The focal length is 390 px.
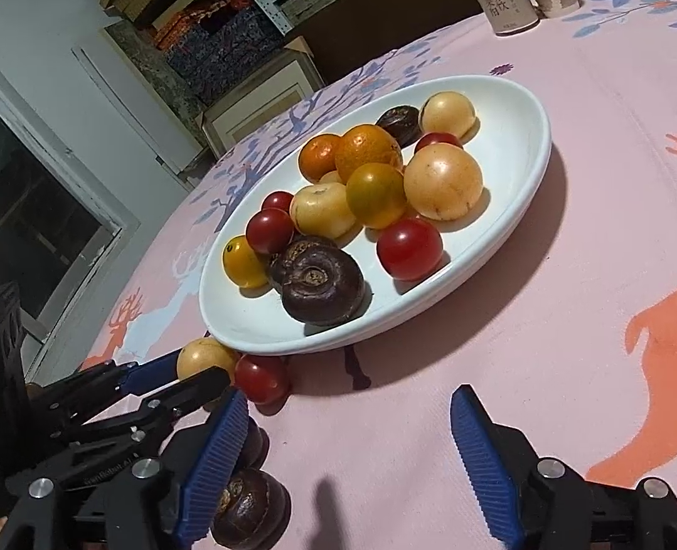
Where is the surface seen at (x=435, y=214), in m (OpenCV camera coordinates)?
(0.050, -0.031, 0.194)

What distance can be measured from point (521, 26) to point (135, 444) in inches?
21.47

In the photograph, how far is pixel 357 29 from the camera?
1177mm

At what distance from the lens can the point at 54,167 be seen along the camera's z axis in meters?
1.215

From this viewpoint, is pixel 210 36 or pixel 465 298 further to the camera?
pixel 210 36

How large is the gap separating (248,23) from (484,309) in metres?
1.646

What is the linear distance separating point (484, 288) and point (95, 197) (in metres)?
1.612

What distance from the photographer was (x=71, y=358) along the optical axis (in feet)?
3.659

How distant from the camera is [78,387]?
21.0 centimetres

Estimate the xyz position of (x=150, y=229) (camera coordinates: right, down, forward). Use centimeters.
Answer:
(-77.9, -19.4, 146.7)

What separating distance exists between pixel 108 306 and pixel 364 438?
143.8 centimetres

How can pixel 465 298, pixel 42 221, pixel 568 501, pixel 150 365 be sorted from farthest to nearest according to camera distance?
1. pixel 42 221
2. pixel 150 365
3. pixel 465 298
4. pixel 568 501

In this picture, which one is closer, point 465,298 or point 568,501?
point 568,501

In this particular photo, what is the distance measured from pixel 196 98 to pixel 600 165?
1.903 m

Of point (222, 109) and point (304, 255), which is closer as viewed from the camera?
point (304, 255)

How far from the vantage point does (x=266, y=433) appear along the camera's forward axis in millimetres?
188

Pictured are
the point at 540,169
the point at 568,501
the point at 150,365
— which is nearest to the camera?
the point at 568,501

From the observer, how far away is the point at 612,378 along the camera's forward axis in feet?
0.342

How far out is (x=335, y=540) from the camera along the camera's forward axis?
4.89 inches

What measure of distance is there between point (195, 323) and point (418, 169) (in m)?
0.236

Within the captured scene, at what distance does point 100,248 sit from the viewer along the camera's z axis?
135.7 centimetres

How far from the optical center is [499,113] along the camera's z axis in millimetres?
227

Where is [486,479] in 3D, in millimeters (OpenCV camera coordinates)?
(35, 49, 78)
